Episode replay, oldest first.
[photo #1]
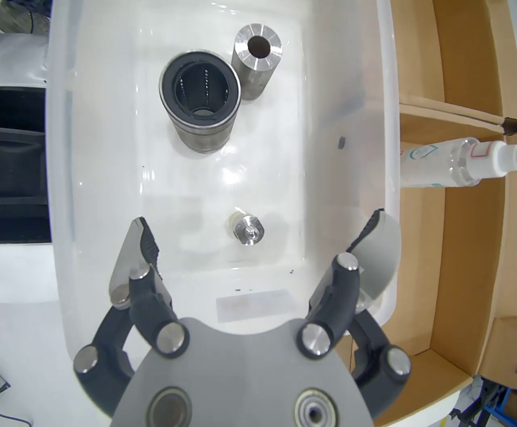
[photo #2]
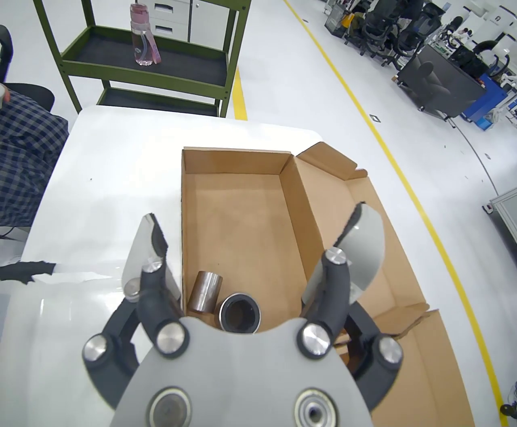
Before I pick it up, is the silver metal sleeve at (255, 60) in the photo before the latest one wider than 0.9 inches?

yes

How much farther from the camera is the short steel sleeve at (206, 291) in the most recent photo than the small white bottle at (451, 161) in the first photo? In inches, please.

4.7 inches

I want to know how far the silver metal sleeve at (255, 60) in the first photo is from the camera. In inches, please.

5.6 inches

